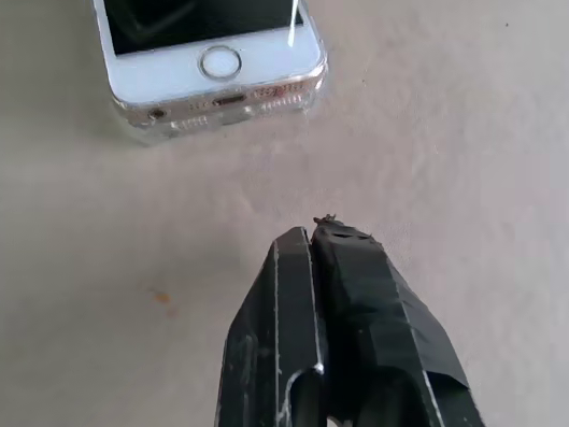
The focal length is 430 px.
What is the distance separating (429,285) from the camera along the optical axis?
12.3 centimetres

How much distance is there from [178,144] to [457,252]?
8.9 centimetres

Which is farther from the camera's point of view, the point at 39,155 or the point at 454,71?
the point at 454,71

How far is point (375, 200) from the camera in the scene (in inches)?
5.08

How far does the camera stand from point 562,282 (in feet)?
0.427

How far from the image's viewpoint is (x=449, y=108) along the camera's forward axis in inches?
5.65

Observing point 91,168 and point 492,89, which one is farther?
point 492,89

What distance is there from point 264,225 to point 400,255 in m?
0.041

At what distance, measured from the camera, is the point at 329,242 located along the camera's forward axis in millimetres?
78

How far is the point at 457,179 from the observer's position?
0.136 m

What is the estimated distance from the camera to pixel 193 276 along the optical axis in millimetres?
112

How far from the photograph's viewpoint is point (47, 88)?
121 mm

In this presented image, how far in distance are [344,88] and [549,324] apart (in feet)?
0.307

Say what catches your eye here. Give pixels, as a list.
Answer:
- clear case (215, 111)

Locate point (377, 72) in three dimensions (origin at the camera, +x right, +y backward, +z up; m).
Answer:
(0.031, -0.143, 0.047)

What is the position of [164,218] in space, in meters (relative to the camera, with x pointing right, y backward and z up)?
(-0.033, -0.116, -0.001)

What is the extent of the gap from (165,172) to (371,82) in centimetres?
7.4

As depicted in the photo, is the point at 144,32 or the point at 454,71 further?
the point at 454,71
